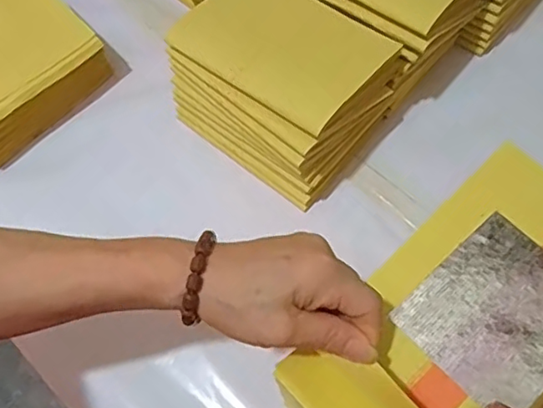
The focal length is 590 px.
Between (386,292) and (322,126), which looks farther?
(322,126)

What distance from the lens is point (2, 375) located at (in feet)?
4.577

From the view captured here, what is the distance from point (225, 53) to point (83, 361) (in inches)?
10.68

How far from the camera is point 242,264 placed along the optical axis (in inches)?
12.23

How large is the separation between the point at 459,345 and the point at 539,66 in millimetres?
345

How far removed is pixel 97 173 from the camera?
1.911 ft

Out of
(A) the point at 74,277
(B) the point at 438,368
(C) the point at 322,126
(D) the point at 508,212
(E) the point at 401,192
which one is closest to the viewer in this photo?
(A) the point at 74,277

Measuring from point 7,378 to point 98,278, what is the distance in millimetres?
1276

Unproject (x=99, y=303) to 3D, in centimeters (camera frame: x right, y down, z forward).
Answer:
(-9.1, 5.2, 31.1)

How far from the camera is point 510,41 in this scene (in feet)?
1.965

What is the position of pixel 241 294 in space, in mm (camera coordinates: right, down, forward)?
(-15, 46, 302)

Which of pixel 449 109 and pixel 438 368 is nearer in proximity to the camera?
pixel 438 368

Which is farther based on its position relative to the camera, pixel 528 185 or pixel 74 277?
pixel 528 185

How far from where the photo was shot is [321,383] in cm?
35.1

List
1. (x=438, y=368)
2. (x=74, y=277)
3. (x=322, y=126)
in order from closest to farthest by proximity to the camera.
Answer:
(x=74, y=277), (x=438, y=368), (x=322, y=126)

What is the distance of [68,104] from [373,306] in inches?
15.40

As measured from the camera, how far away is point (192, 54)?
47.3 centimetres

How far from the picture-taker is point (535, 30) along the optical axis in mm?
602

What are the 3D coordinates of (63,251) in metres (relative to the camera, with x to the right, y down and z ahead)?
(-0.111, 0.025, 0.312)

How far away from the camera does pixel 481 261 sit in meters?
0.384

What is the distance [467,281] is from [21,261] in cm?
26.7

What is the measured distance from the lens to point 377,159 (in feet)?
1.805

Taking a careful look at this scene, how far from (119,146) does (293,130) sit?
218mm
